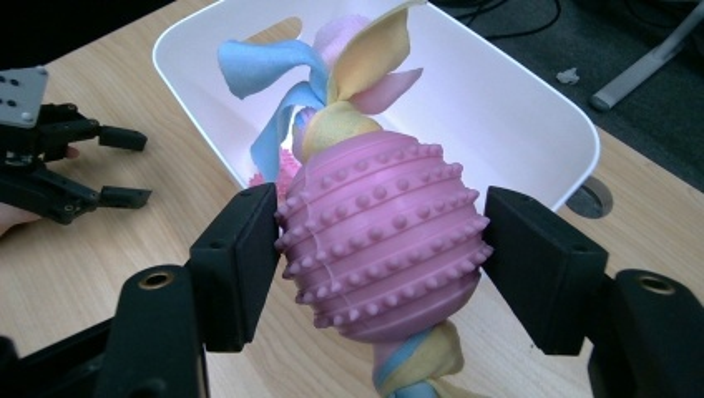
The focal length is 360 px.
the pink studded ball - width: 4.9 centimetres
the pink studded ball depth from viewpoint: 7.9 centimetres
